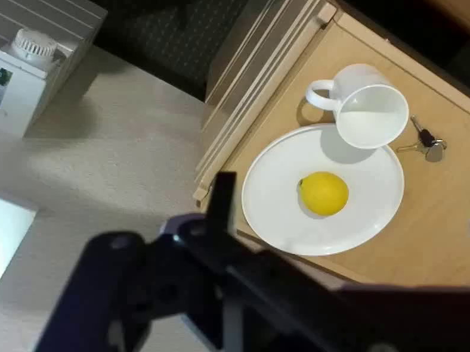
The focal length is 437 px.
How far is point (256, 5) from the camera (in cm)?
109.0
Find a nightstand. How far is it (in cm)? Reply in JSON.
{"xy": [450, 215], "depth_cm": 78.3}
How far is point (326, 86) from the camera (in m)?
0.590
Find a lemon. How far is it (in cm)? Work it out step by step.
Location: (323, 193)
Edge pixels: (299, 193), (348, 193)
Span in the image = 348 − 299 = 49 px
True span ≈ 7.6 cm
Distance from the camera = focal length × true span ÷ span in the image = 437 × 7.6 ÷ 49 = 67.8 cm
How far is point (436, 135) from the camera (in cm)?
69.4
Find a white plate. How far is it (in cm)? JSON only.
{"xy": [280, 218], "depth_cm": 74.6}
